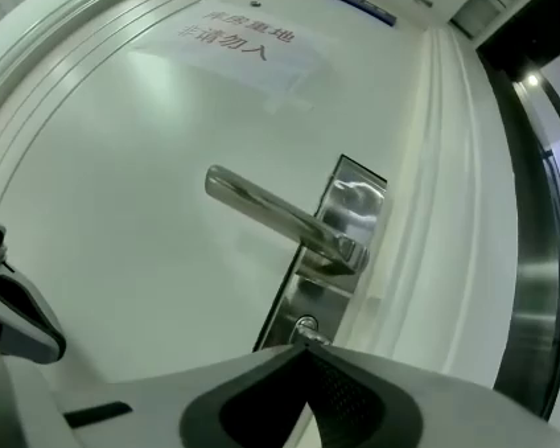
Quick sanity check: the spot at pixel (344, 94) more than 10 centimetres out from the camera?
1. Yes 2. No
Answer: 1. Yes
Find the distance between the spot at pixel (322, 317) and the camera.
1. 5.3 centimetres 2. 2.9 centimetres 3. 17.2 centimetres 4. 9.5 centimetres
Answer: 3. 17.2 centimetres
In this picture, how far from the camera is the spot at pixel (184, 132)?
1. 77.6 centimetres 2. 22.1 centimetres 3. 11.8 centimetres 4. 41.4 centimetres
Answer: 2. 22.1 centimetres
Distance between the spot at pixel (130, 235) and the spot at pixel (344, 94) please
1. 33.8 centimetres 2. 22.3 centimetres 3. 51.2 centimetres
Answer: 1. 33.8 centimetres
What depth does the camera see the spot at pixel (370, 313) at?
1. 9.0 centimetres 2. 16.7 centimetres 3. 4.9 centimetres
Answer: 2. 16.7 centimetres
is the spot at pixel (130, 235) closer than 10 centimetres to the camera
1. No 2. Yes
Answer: 1. No
